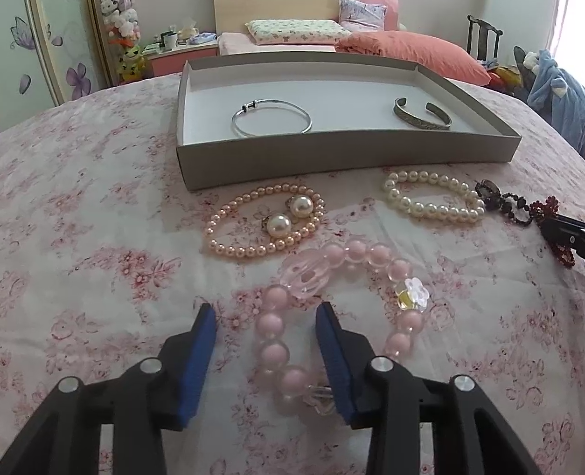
The depth of the floral bedspread located at x=58, y=265 is 13.5cm.
The straight-line distance between the floral bedspread located at x=58, y=265 and the grey tray located at x=343, y=155 is 20.2cm.
Seen from the camera, the grey tray located at x=343, y=155 lies at a depth of 18.9cm.
Of the point at x=166, y=68 and the point at x=68, y=340, the shallower in depth is the point at x=68, y=340.
The point at x=427, y=286 sits 14.5cm from the camera.
In the comparison between the point at x=389, y=299 and the point at x=351, y=240, the closer to the camera is the point at x=389, y=299.
Of the point at x=283, y=185 and the point at x=425, y=395, the more remote from the camera is the point at x=283, y=185.
